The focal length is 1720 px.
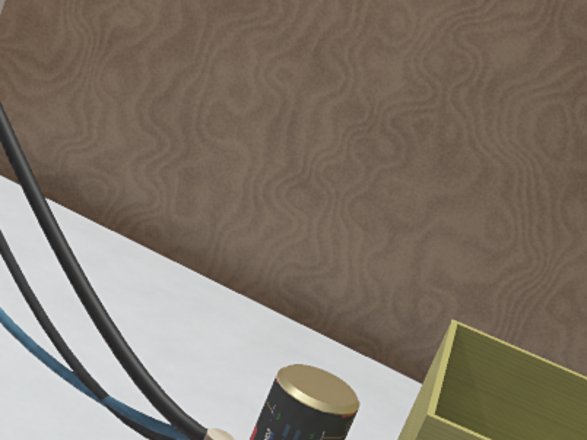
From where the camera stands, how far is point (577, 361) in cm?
166.8

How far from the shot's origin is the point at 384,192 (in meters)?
1.688

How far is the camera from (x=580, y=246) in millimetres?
1643

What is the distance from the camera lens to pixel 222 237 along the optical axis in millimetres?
1749

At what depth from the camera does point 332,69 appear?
167.7 cm
